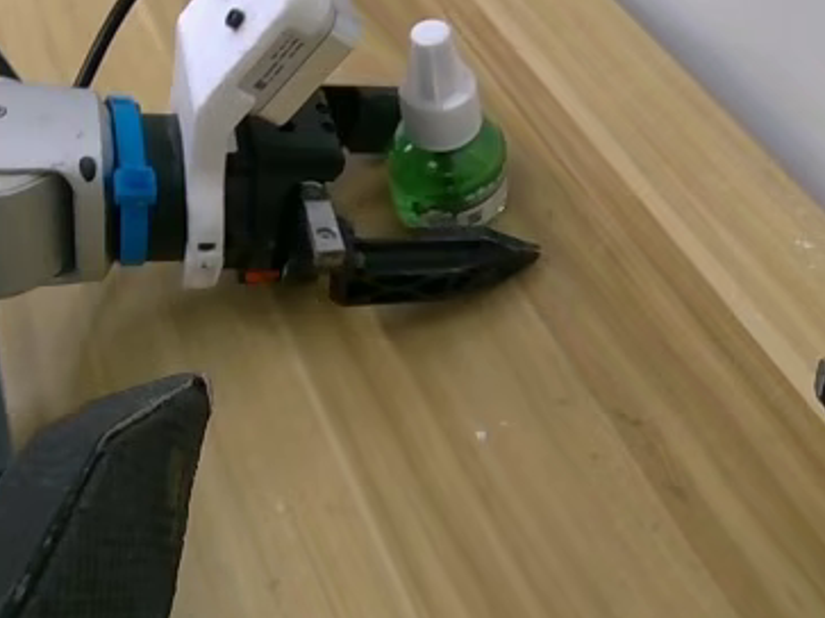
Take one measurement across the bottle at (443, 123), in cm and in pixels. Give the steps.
Actual span ≈ 3.4 cm
Endpoints: (401, 123), (492, 123)
Apparent span = 492 - 401 = 91 px
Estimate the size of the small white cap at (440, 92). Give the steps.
Actual span ≈ 4.5 cm
Endpoints: (440, 21), (440, 151)
Apparent span = 151 - 21 = 130 px
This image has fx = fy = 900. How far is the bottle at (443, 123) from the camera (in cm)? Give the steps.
Distance = focal length × actual span / apparent span = 900 × 3.4 / 91 = 33.6 cm
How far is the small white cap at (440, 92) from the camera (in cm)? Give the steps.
Distance = focal length × actual span / apparent span = 900 × 4.5 / 130 = 31.2 cm
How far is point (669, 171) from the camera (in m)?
0.35
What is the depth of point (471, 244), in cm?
31.4
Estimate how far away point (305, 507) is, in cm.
28.1
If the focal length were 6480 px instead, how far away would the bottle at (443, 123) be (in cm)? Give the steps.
Distance = focal length × actual span / apparent span = 6480 × 3.4 / 91 = 242.1 cm
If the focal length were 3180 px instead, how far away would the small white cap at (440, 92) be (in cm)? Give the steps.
Distance = focal length × actual span / apparent span = 3180 × 4.5 / 130 = 110.1 cm
